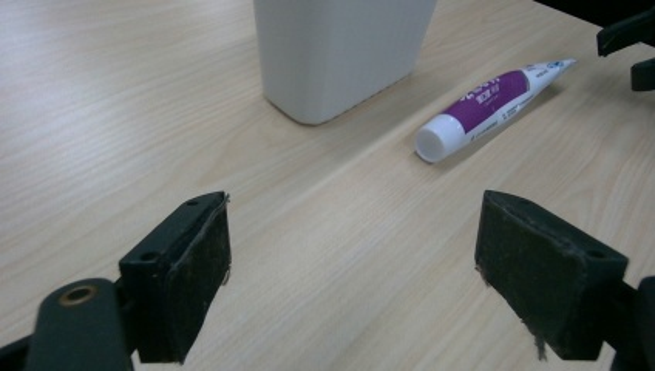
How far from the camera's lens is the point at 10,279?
166mm

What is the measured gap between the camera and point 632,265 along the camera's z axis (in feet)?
0.691

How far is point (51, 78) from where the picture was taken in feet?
0.884

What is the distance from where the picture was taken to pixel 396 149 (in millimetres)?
257

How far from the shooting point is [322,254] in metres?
0.193

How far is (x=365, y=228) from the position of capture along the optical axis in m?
0.208

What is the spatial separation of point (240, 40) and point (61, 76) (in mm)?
155

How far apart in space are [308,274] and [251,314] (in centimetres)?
3.6

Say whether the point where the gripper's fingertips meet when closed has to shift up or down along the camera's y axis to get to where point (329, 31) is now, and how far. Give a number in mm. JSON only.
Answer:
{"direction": "up", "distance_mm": 99}

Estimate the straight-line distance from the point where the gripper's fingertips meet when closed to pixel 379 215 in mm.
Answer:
104

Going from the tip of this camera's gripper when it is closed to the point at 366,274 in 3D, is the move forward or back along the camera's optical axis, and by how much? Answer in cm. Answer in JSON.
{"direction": "forward", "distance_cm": 7.4}

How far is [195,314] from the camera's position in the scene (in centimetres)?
7.5

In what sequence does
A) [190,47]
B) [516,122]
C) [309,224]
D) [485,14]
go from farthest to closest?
[485,14] → [190,47] → [516,122] → [309,224]

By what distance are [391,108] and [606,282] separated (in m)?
0.243

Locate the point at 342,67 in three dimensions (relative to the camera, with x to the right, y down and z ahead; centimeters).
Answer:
(1.0, -8.0, 22.7)

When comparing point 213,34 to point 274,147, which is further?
point 213,34

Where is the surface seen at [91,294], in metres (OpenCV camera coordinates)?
(-0.043, 0.020, 0.061)

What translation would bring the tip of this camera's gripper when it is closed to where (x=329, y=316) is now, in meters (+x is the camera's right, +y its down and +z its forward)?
(-0.009, 0.059, 0.057)

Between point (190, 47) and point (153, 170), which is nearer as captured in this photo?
point (153, 170)

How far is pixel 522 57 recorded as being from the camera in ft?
1.237

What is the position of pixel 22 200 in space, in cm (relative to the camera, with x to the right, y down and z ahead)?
(-17.9, 0.8, 19.5)

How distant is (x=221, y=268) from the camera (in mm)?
91

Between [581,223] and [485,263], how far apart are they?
18.9 centimetres

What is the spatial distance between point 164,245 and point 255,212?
0.139 meters

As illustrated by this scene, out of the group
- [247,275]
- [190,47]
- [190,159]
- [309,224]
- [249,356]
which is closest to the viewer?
[249,356]

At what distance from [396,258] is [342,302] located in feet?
0.138

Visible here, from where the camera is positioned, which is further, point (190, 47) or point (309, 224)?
point (190, 47)
